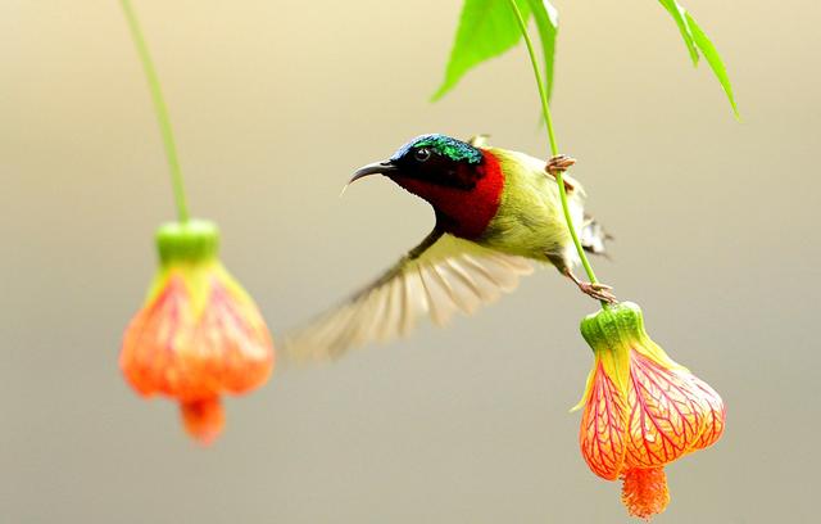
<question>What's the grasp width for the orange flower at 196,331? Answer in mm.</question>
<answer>27 millimetres or so.</answer>
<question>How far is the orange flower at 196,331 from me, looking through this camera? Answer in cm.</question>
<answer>Approximately 32.9 centimetres.</answer>
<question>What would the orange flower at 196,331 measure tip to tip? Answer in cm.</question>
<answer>4.3 centimetres end to end.</answer>
